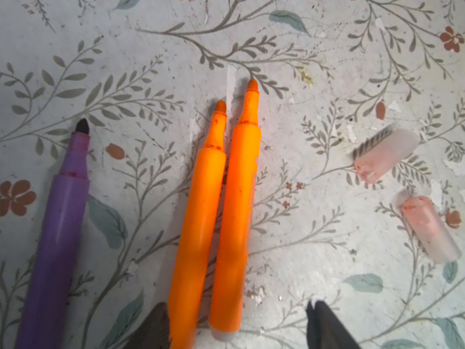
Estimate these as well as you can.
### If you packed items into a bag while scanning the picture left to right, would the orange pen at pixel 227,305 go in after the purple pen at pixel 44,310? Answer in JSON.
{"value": "yes"}

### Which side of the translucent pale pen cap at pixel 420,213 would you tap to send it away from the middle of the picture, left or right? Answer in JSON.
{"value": "left"}

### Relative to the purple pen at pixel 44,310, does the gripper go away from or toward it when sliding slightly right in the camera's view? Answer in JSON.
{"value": "away from"}

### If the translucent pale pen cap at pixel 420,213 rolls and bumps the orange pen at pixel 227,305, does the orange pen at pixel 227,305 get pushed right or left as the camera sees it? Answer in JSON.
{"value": "left"}

